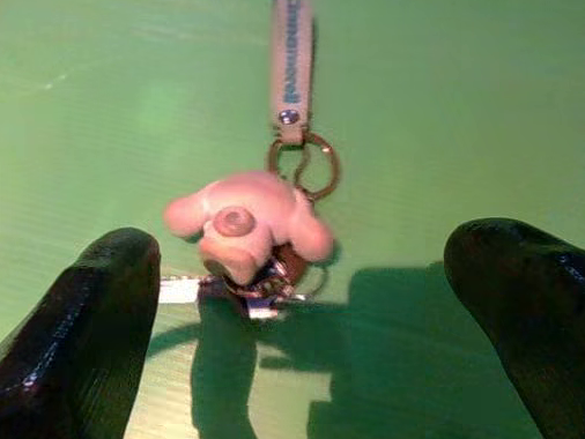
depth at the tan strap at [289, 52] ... 172 millimetres.
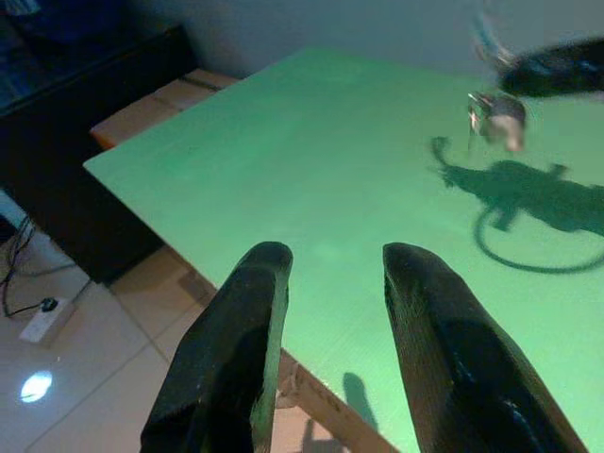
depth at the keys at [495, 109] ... 281 millimetres.
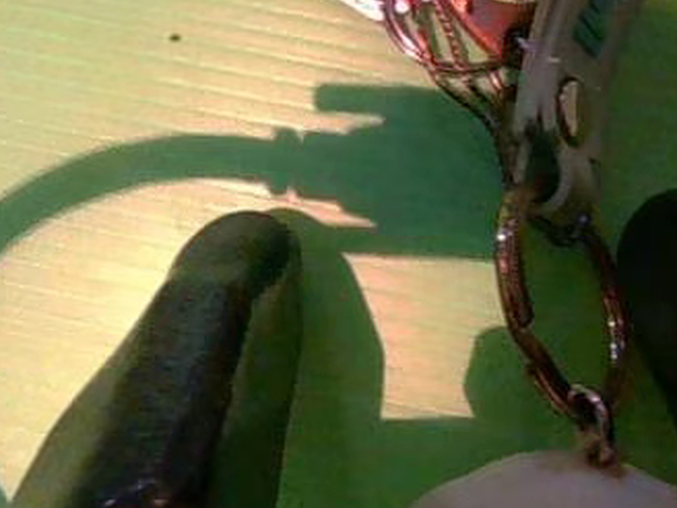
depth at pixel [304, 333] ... 108 millimetres.
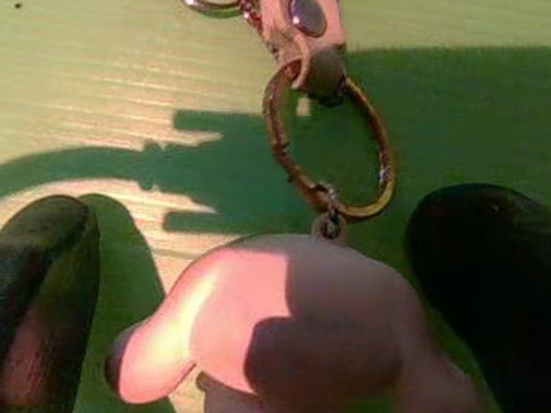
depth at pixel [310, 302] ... 82 millimetres.
